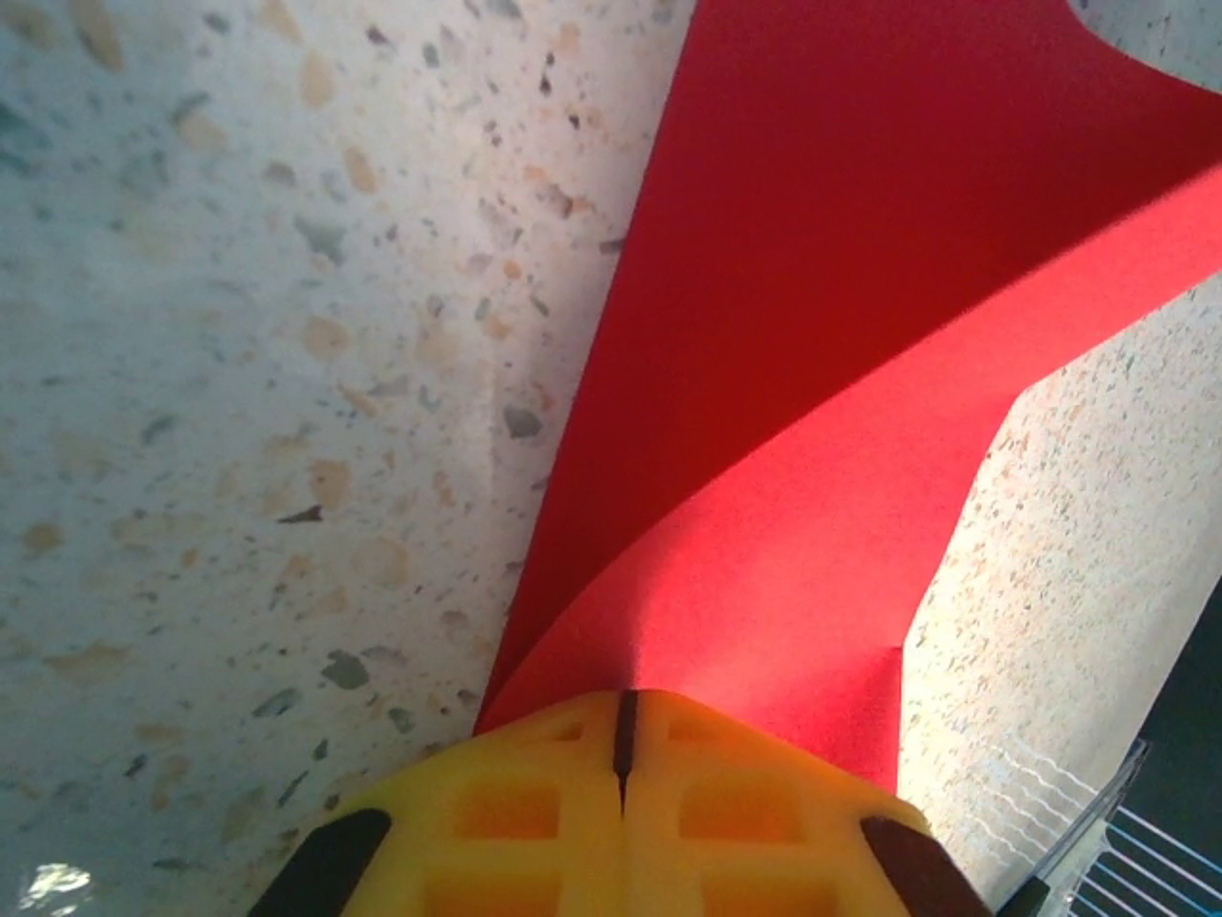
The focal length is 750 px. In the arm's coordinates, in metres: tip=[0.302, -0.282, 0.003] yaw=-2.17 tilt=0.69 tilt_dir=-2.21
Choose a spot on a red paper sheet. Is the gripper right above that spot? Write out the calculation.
Red paper sheet: at (905, 205)
Where the gripper would land: (615, 725)
Error right in the image ≈ 0.027 m
Error up in the image ≈ 0.061 m
Image right, in the arm's axes = (cos(yaw), sin(yaw)) = (cos(-2.17), sin(-2.17)) = (-0.564, -0.826)
Image up, in the arm's axes = (-sin(yaw), cos(yaw)) = (0.826, -0.564)
Move = error right × image right + error up × image up = 0.027 × (-0.564, -0.826) + 0.061 × (0.826, -0.564) = (0.035, -0.057) m
Goal = tip + move = (0.302, -0.282) + (0.035, -0.057) = (0.337, -0.339) m
Distance to move = √(0.035² + (-0.057)²) = 0.067 m
Lined up (within 0.02 m)? 0.067 ≥ 0.02, so no
